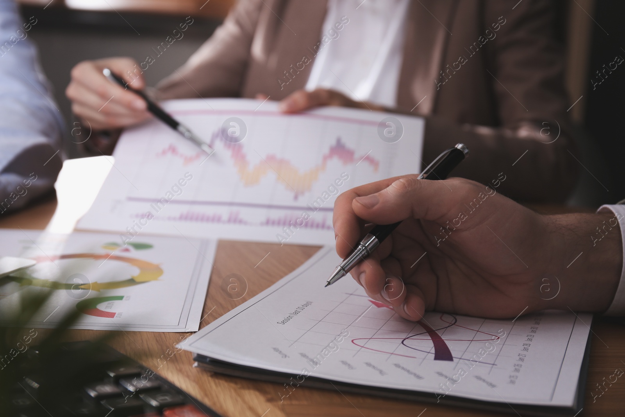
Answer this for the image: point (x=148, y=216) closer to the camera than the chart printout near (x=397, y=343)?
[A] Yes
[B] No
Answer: [B] No
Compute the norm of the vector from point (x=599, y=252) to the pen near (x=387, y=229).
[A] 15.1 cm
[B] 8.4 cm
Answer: [A] 15.1 cm
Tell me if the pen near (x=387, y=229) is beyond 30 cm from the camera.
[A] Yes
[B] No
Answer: [A] Yes
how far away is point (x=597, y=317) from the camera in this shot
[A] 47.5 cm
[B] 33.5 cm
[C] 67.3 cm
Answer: [A] 47.5 cm
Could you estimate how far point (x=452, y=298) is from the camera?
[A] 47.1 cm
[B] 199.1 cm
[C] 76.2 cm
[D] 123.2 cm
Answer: [A] 47.1 cm
